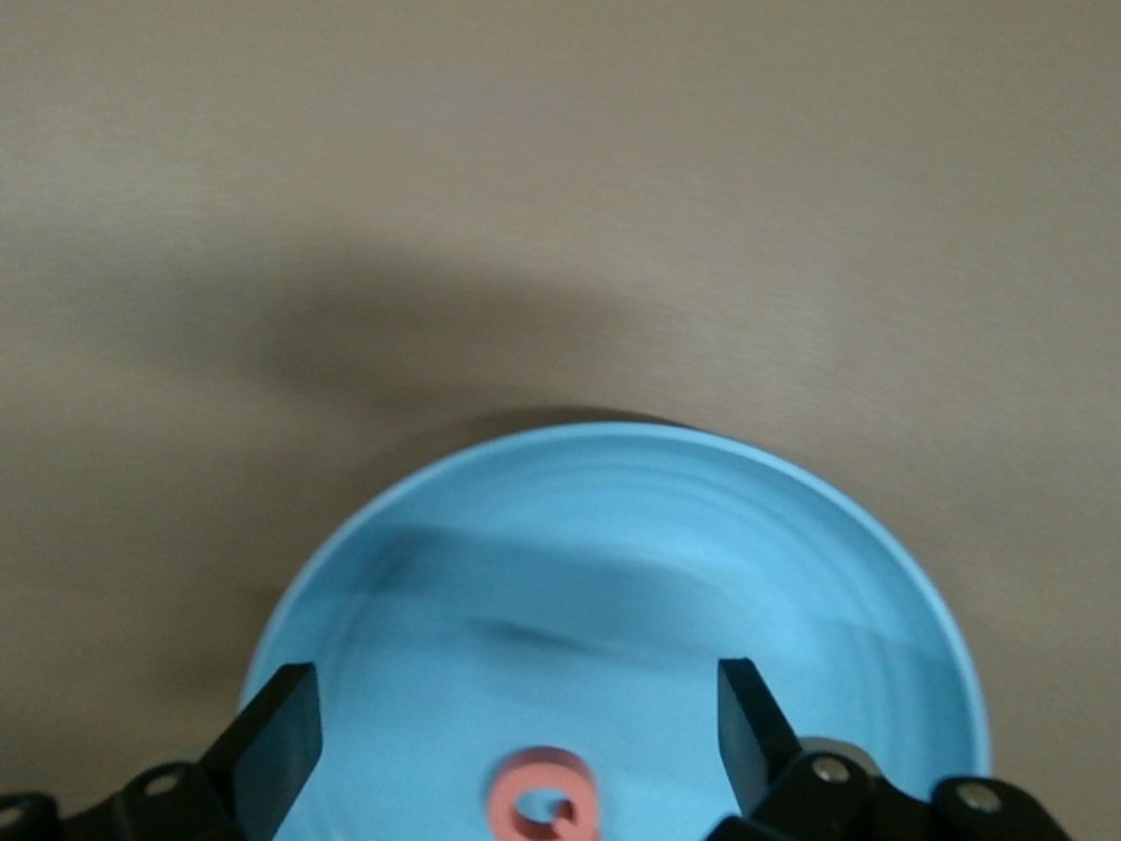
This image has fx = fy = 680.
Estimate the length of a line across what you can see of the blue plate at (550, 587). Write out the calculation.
Real size: about 17.6 cm
Edges: (267, 631), (957, 631)
Size in the image = 957 - 267 = 690 px
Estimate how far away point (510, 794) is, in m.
0.193
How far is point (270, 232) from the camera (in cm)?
18.5
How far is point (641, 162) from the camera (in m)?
0.184
